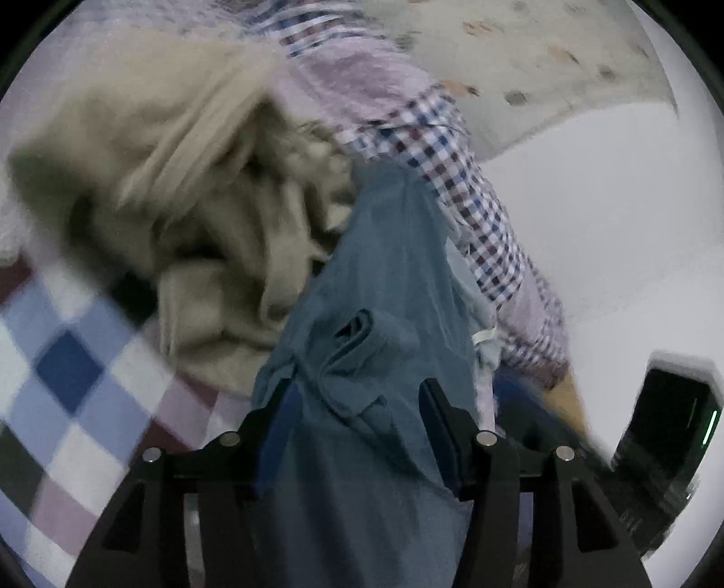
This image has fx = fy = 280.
Check whether the blue garment at column 389, row 272 lies at a greater depth than the spot at pixel column 286, row 236. Return a boolean.
True

If I'm looking through this camera, how far away is the spot at pixel column 516, row 206? Use a full sentence.
In camera coordinates, the spot at pixel column 516, row 206 has a depth of 40.7 in.

Which one's nearer, the spot at pixel column 131, row 251 or the spot at pixel column 543, row 235? Use a full sentence.
Looking at the spot at pixel column 131, row 251 and the spot at pixel column 543, row 235, what sits nearer the lens is the spot at pixel column 131, row 251.

Please compute the straight-line distance between the spot at pixel column 286, row 236 and the blue garment at column 389, row 272. Use a full sentence.
The distance separating the spot at pixel column 286, row 236 and the blue garment at column 389, row 272 is roughly 4.0 in.

Tell me the distance between the spot at pixel column 131, row 251 and the spot at pixel column 516, row 206. Use a full sentence.
A straight line from the spot at pixel column 131, row 251 to the spot at pixel column 516, row 206 would be 52.4 in long.

